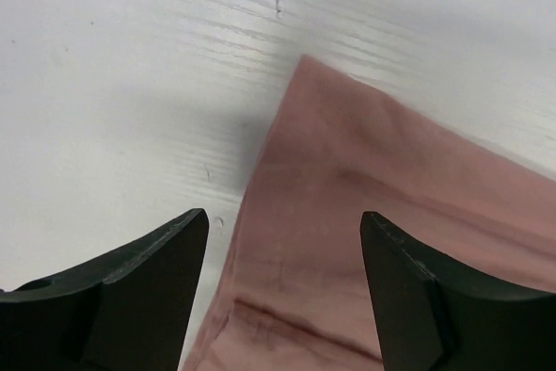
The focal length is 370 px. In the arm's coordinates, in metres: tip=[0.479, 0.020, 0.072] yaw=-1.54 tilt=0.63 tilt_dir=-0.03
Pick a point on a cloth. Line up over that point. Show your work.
Cloth: pixel (287, 330)
Going straight down, the gripper lands at: (283, 182)
Gap right in the picture ≈ 0.001 m
Gap up in the picture ≈ -0.095 m
Picture right, in the arm's axes = (cos(yaw), sin(yaw)) = (cos(-1.54), sin(-1.54)) = (0.031, -1.000)
Picture up, in the arm's axes = (-sin(yaw), cos(yaw)) = (1.000, 0.031)
Move = gap right × picture right + gap up × picture up = 0.001 × (0.031, -1.000) + (-0.095) × (1.000, 0.031) = (-0.095, -0.004) m
New position = tip + move = (0.479, 0.020) + (-0.095, -0.004) = (0.384, 0.016) m
Distance to move = √((-0.095)² + (-0.004)²) = 0.095 m
Lined up before the move (within 0.02 m)? 0.095 ≥ 0.02, so no
